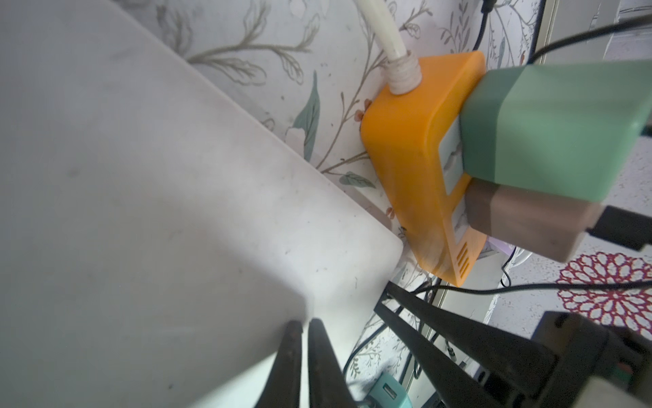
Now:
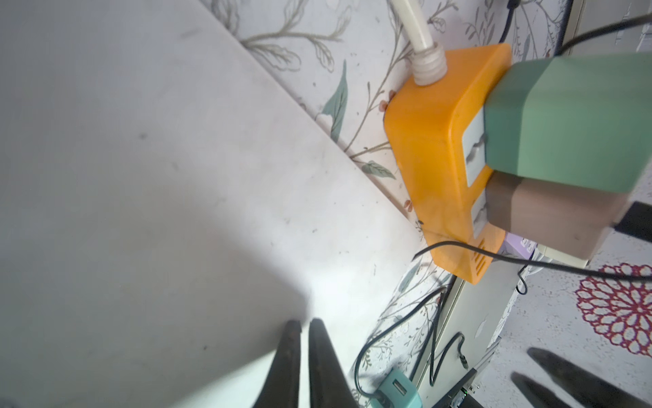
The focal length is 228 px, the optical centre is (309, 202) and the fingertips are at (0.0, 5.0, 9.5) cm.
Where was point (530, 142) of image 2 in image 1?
[506, 151]
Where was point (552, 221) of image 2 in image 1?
[530, 227]
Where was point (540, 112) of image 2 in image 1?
[515, 121]
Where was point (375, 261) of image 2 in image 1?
[356, 274]
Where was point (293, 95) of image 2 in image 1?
[256, 112]
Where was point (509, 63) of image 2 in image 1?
[483, 71]
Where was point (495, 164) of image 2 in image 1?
[473, 172]
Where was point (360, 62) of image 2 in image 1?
[332, 72]
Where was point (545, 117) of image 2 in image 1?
[520, 126]
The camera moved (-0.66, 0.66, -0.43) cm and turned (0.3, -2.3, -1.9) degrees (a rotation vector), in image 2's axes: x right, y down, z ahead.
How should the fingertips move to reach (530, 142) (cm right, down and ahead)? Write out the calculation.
Same point in image 1: (506, 151)
Lens distortion: small
Corrected for the turn = (506, 151) rotated by (-0.3, 2.3, 1.9) degrees = (524, 157)
Parallax in y = 157 - 142 = 15 px
Pixels from centre = 157 - 202 = -45 px
Depth = (focal length · move down - pixels from centre · move ahead) / parallax = (228 · 0.66 - (-45) · (-0.43)) / 15 = (150.48 - 19.35) / 15 = 131.13 / 15 = 8.7 cm
Right of the camera ≈ 8.5 cm
Down from the camera ≈ -2.1 cm
From the fingertips = (right, down, depth) - fingertips = (8.5, -2.1, 8.7) - (0.0, 5.0, 9.5) = (8.5, -7.1, -0.8) cm
Between the fingers? no
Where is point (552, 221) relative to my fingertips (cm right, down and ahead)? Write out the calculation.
Same point in image 1: (530, 227)
Lens distortion: small
Corrected for the turn = (530, 227) rotated by (-0.3, 2.3, 1.9) degrees = (548, 237)
Parallax in y = 237 - 221 = 16 px
Pixels from centre = 237 - 202 = 35 px
Depth = (focal length · move down - pixels from centre · move ahead) / parallax = (228 · 0.66 - 35 · (-0.43)) / 16 = (150.48 - (-15.05)) / 16 = 165.53 / 16 = 10.3 cm
Right of the camera = (x - centre x) · depth / focal length = (552 - 309) · 10.3 / 228 = 11.0 cm
Down from the camera = (y - centre y) · depth / focal length = (221 - 202) · 10.3 / 228 = 0.9 cm
From the fingertips = (right, down, depth) - fingertips = (11.0, 0.9, 10.3) - (0.0, 5.0, 9.5) = (11.0, -4.1, 0.8) cm
Between the fingers? no
